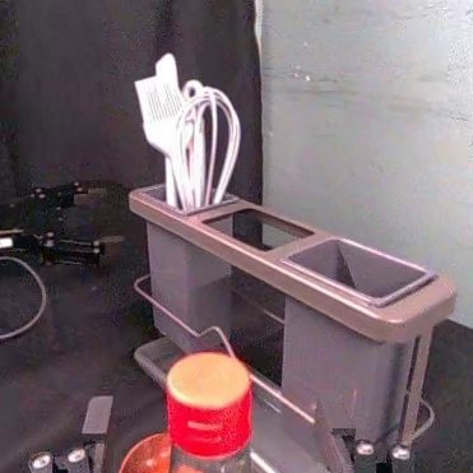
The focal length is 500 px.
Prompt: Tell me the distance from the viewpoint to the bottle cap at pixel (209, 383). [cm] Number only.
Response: 17.0

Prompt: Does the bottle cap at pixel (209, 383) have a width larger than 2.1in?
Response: No

